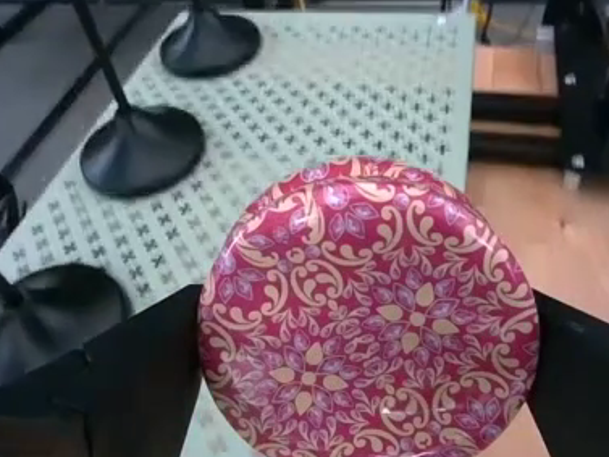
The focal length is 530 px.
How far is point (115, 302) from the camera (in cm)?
21.7
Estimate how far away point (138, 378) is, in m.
0.071
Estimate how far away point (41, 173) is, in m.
1.823
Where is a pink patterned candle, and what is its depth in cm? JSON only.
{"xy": [370, 318], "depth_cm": 8.8}
